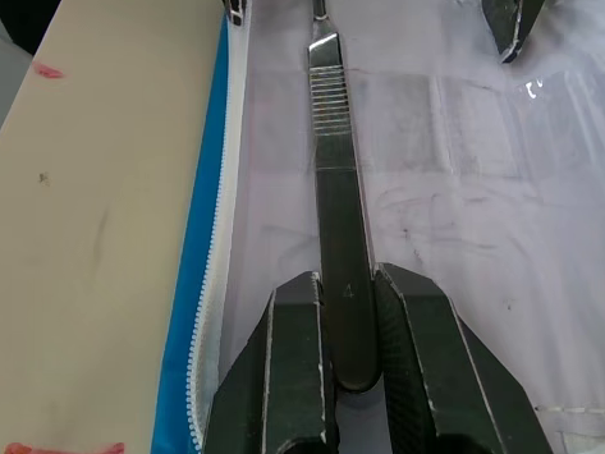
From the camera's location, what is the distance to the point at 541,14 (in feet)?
0.502

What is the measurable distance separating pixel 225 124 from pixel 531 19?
8.9 cm

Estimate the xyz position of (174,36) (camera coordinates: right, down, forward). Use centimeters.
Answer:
(-3.9, -5.8, 15.4)

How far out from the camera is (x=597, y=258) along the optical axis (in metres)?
0.114

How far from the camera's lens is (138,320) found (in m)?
0.109

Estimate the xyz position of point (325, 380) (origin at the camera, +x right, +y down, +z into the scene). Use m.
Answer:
(0.003, 0.020, 0.064)

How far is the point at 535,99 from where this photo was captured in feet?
0.455

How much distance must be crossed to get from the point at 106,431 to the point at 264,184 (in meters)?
0.063

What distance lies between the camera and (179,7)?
0.161 m

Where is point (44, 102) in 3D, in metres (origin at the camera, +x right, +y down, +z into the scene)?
(-0.072, -0.034, 0.139)

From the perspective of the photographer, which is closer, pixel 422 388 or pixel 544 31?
pixel 422 388

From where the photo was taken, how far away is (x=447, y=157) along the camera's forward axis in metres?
0.128

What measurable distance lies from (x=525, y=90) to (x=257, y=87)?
74mm

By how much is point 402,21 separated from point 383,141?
0.049 meters

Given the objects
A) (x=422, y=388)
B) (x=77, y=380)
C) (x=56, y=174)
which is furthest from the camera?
(x=56, y=174)

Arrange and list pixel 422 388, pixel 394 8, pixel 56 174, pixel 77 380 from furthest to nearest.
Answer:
pixel 394 8
pixel 56 174
pixel 77 380
pixel 422 388

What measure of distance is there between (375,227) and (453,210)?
0.78 inches

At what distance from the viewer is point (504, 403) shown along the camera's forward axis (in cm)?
6.2

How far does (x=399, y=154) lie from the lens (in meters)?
0.128

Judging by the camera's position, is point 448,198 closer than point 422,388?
No

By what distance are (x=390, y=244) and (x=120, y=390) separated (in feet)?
0.217

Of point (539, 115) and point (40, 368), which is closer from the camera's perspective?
point (40, 368)

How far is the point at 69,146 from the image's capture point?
0.132m
